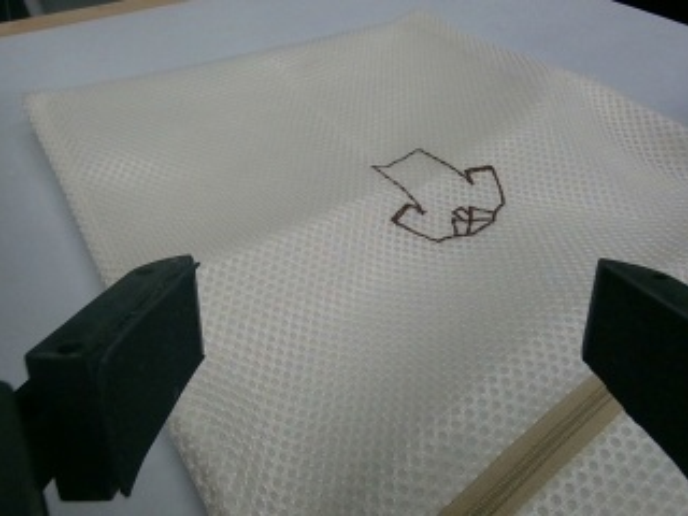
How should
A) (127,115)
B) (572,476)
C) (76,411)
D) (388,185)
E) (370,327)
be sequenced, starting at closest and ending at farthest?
(76,411) → (572,476) → (370,327) → (388,185) → (127,115)

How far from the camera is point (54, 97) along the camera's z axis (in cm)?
29.9

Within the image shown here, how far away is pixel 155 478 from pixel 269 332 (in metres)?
0.062

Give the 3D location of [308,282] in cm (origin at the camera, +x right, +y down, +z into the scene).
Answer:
(-1.5, 1.0, 19.5)

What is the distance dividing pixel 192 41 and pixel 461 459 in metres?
0.343

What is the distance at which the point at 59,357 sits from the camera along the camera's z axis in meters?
0.061

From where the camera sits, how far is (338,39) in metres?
0.355

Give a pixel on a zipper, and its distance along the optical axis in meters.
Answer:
[583,420], 0.158 meters

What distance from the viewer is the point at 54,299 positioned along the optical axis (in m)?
0.193

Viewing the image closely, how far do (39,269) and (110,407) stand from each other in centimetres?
17.1

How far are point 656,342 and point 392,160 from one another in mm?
190

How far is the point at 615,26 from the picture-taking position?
0.403 metres

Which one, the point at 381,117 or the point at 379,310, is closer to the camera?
the point at 379,310

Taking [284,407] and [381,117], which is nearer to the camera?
[284,407]

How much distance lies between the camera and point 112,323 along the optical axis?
0.070 m

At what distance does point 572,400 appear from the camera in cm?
16.2

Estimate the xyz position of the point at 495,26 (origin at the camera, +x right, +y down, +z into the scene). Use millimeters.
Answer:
(127, -194, 387)

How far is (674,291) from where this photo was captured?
0.257ft
